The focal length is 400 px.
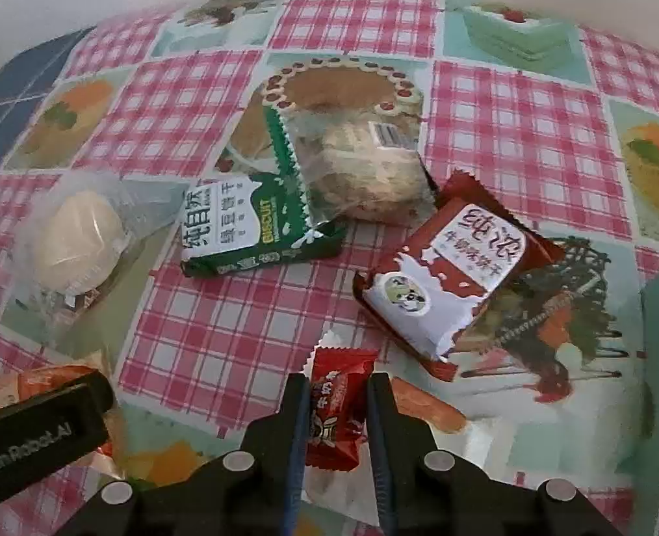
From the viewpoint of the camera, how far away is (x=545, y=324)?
15.8 centimetres

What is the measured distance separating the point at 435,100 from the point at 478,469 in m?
0.218

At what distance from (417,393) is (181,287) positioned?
123 mm

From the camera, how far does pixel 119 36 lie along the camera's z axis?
1.052 ft

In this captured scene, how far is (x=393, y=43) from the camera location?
0.255m

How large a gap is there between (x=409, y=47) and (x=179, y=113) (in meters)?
0.171

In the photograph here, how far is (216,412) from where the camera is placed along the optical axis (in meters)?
0.158

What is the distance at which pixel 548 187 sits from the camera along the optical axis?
19.1cm

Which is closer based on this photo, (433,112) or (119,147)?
(433,112)

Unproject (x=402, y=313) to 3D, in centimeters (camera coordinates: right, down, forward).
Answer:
(2.6, 1.7, 14.3)

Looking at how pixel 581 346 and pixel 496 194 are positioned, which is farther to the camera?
pixel 496 194

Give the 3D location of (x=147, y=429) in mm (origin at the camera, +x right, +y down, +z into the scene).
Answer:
(-82, 72, 156)

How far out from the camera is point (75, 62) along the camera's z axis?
0.327 m

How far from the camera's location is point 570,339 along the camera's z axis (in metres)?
0.153

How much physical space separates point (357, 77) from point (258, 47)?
0.288 feet

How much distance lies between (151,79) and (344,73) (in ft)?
0.534

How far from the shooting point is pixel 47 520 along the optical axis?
134 millimetres

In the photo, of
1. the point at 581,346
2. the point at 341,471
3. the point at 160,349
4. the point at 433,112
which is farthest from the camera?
the point at 433,112

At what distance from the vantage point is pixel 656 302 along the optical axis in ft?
0.456

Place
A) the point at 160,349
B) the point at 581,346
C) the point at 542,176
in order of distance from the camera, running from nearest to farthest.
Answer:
the point at 581,346, the point at 160,349, the point at 542,176

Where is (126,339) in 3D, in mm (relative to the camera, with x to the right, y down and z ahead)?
(-101, 35, 179)

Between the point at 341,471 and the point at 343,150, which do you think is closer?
the point at 341,471

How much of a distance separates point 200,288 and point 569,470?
0.613 ft
